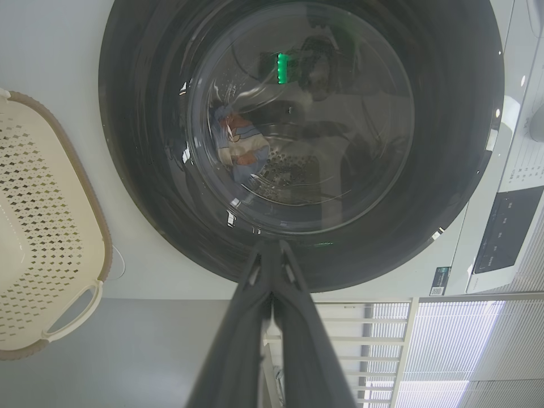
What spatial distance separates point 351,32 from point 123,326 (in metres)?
0.78

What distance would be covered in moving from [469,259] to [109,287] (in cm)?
66.0

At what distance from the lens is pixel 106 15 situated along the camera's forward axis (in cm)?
33.3

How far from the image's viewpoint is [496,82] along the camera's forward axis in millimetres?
286

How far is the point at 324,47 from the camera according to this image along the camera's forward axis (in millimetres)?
334

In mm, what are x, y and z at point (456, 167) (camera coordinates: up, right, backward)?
(45, 227, -332)

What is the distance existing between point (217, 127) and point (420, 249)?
0.34m

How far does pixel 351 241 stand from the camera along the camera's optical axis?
1.359ft

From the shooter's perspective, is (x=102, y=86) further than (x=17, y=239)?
No

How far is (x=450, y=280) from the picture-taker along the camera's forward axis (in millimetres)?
450

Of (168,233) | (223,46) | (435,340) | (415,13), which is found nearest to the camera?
(415,13)

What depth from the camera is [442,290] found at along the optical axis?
458 millimetres

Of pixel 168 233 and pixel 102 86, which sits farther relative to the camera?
pixel 168 233

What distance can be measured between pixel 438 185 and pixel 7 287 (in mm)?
648

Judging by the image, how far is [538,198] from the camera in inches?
15.28

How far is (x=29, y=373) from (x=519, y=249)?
84.4 centimetres

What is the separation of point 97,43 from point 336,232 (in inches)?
15.83

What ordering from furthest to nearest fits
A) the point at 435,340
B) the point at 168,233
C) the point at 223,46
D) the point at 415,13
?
the point at 435,340
the point at 168,233
the point at 223,46
the point at 415,13

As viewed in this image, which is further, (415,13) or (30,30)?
(30,30)

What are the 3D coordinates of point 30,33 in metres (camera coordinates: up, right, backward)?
(0.215, -0.305, -0.350)

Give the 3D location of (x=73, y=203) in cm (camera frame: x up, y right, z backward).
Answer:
(0.1, -31.3, -44.0)

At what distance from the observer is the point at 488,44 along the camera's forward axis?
10.82 inches

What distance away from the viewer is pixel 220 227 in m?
0.42
